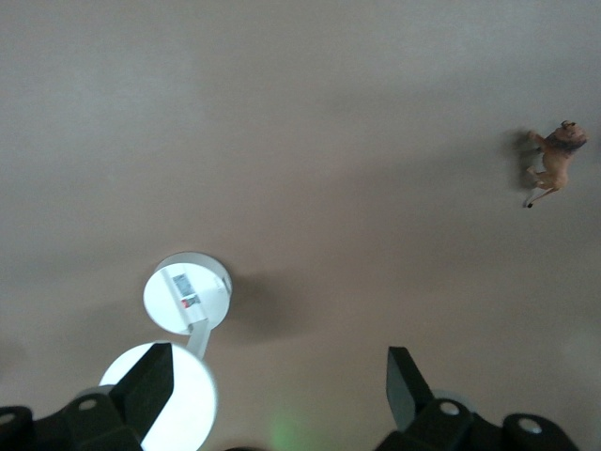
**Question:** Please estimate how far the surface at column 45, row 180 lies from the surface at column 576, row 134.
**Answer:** ~67.2 cm

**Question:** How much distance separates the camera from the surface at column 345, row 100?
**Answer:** ~46.9 cm

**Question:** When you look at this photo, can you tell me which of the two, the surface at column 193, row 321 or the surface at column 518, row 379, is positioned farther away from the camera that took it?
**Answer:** The surface at column 518, row 379

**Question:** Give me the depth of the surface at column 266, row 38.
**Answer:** ~43.6 cm

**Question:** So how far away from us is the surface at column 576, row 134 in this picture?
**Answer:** ~43.8 cm

